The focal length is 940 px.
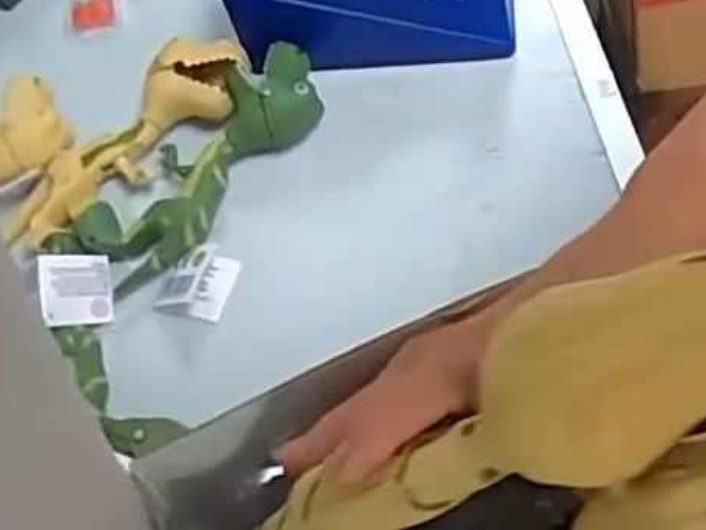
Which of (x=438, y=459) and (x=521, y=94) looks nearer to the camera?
(x=438, y=459)

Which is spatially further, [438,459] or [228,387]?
[228,387]

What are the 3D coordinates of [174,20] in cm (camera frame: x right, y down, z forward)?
(-14.8, -20.8, 81.3)

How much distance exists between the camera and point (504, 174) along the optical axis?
2.161ft

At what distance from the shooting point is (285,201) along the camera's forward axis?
0.67m

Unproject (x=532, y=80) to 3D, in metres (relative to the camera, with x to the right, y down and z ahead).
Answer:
(0.134, -0.138, 0.684)

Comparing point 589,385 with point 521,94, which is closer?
point 589,385

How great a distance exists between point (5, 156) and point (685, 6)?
21.78 inches

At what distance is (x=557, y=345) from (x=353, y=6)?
1.656 feet

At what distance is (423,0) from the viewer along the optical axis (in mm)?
662

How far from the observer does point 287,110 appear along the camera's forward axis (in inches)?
26.38

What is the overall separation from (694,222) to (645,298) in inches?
4.29

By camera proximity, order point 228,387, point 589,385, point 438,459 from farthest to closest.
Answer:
point 228,387 > point 438,459 > point 589,385

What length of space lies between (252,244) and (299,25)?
163 millimetres

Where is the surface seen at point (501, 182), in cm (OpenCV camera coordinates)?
(10.6, -5.9, 65.8)

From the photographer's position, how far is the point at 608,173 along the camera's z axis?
646 millimetres

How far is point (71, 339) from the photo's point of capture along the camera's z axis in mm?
631

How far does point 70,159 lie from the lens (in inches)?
27.51

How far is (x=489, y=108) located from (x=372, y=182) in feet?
0.34

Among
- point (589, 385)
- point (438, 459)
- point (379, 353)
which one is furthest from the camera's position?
point (379, 353)

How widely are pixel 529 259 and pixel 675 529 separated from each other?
0.45 m

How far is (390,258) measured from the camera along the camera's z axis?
660 millimetres

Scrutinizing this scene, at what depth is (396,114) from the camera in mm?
685
